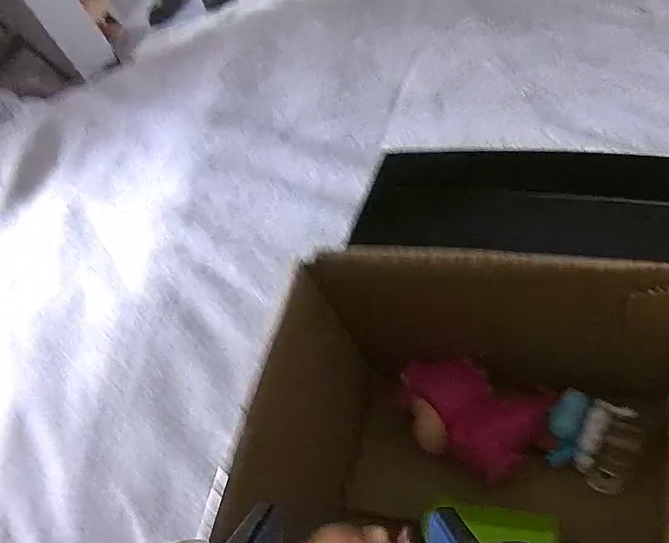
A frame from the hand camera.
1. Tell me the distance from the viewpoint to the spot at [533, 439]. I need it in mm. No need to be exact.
Approximately 213 millimetres
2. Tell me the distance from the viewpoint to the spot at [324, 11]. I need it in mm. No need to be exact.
Approximately 561 millimetres
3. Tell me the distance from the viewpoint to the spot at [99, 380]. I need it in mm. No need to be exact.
Approximately 357 millimetres
